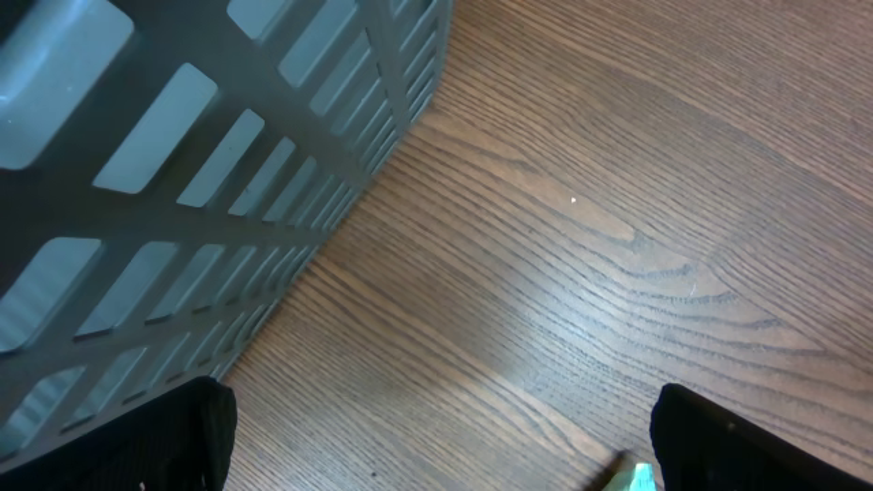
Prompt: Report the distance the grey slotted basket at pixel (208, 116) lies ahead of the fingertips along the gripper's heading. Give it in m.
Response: Still 0.033 meters.

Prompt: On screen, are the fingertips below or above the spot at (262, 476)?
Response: The fingertips appear above the spot at (262, 476) in the photo.

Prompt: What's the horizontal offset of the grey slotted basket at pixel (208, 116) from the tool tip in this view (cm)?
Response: Should be 5.2 centimeters left.

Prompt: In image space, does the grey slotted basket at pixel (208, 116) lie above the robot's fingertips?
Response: Yes.

